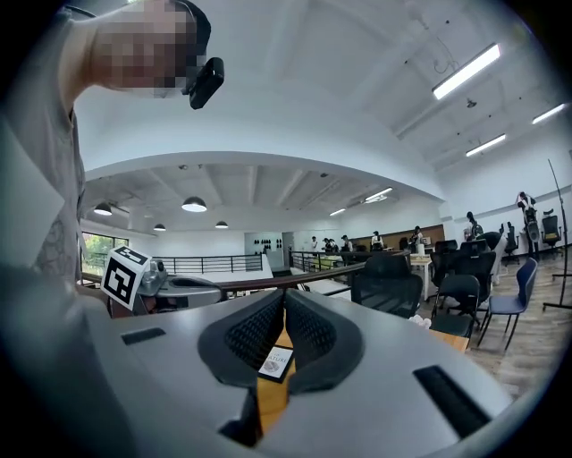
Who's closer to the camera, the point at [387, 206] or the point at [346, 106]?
the point at [346, 106]
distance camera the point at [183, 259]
515 centimeters
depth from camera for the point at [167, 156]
97 centimeters
